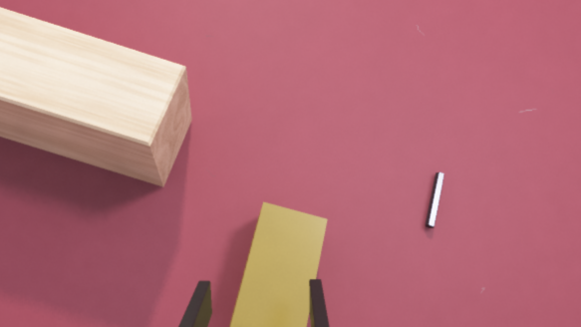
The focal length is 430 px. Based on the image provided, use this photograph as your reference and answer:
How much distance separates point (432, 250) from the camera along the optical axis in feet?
0.72

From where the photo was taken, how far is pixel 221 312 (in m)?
0.19

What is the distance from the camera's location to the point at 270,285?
176 mm

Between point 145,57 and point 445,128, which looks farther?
point 445,128

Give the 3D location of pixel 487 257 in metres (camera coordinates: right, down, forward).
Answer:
(0.102, 0.049, 0.222)

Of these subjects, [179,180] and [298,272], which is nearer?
[298,272]

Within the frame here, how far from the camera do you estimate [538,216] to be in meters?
0.24

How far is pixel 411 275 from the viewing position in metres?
0.21

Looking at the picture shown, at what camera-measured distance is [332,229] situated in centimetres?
21.4

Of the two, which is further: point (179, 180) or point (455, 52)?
point (455, 52)

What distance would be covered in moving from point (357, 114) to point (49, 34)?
0.16 m

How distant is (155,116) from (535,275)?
20.4cm

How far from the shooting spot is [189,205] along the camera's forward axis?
8.17 inches

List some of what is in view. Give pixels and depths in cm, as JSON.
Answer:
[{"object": "block", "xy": [277, 278], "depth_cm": 17.7}]

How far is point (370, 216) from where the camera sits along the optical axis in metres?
0.22

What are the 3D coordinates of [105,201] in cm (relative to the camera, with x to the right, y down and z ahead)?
(-8.8, 1.8, 20.2)

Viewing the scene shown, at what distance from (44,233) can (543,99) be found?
0.29 m
